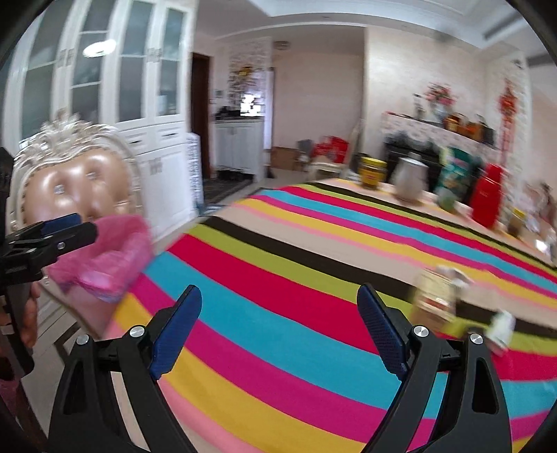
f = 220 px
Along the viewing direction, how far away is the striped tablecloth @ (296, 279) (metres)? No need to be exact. 0.32 metres
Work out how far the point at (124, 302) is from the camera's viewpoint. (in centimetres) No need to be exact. 24 centimetres
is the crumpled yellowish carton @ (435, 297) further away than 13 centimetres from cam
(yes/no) Yes
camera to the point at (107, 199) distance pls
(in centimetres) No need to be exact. 48 centimetres
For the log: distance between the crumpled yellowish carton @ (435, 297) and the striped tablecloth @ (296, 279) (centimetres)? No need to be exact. 20 centimetres
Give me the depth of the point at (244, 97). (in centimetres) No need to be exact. 304 centimetres
